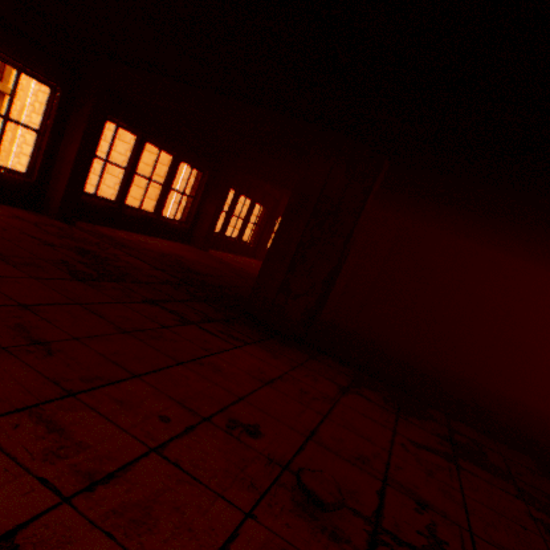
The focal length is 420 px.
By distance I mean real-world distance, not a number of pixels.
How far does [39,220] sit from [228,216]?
761 cm

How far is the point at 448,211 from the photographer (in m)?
7.36

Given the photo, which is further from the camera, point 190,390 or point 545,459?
point 545,459

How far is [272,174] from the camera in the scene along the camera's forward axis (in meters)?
11.2

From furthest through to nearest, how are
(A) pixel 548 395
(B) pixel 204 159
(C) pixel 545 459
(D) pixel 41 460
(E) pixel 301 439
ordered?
(B) pixel 204 159 > (A) pixel 548 395 > (C) pixel 545 459 > (E) pixel 301 439 > (D) pixel 41 460

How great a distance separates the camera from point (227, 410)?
109 inches

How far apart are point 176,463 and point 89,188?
179 ft

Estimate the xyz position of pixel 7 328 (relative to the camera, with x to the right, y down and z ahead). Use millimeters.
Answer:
(-1709, 340, 2599)

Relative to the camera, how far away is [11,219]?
18.6ft

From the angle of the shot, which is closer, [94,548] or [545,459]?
[94,548]

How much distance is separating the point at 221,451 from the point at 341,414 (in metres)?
1.64

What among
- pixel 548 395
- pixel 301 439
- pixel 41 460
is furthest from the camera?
pixel 548 395

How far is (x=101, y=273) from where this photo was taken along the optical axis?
486 centimetres

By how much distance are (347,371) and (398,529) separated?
2978mm

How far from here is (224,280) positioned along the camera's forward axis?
27.0 ft

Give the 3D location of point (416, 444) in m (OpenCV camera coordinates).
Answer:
(1.23, 1.49, 3.67)

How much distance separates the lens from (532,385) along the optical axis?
911cm

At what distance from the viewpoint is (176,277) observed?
6.51 meters

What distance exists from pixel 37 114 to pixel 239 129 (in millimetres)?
58766

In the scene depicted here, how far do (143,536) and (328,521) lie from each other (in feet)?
3.19

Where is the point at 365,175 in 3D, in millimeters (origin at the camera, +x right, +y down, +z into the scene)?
(1100, -1213, 5437)

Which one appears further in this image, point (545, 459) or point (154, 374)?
point (545, 459)

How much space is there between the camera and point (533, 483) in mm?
3986
